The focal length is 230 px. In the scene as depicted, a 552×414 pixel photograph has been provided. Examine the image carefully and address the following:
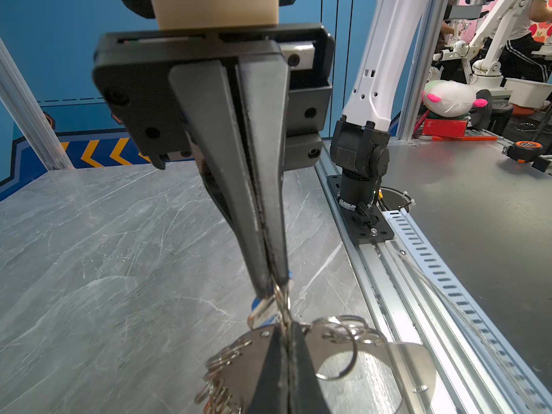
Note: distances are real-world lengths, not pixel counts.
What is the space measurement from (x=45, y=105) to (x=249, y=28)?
0.82 metres

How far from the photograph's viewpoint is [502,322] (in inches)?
10.05

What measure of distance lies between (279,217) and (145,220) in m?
0.45

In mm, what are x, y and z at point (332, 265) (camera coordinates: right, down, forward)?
(84, 80, 337)

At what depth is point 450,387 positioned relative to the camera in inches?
8.47

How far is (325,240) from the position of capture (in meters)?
0.38

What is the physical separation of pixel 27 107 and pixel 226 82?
827 mm

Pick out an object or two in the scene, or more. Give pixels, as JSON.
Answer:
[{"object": "blue-tagged key", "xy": [262, 309]}]

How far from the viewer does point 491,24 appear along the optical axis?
833 mm

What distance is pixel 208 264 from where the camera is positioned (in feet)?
1.17

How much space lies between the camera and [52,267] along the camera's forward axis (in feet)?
1.23

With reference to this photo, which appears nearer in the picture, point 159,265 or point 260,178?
point 260,178

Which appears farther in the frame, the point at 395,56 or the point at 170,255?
the point at 170,255

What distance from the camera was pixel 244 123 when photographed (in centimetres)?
8.9

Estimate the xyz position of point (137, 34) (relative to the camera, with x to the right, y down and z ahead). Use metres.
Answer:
(-0.055, -0.065, 0.095)

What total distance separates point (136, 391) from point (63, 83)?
711mm

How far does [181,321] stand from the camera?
0.946ft

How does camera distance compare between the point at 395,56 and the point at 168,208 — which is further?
the point at 168,208
